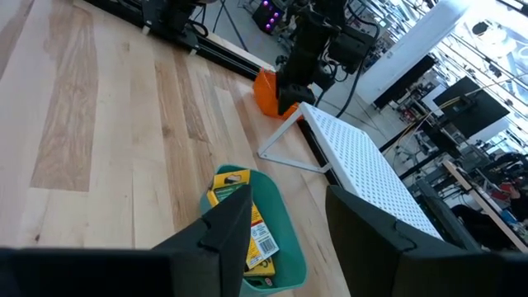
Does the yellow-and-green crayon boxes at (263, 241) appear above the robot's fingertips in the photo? no
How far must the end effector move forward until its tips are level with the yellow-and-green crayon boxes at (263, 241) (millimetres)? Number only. 174
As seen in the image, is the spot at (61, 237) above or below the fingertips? below
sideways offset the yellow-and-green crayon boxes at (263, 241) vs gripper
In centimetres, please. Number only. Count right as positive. -1.2
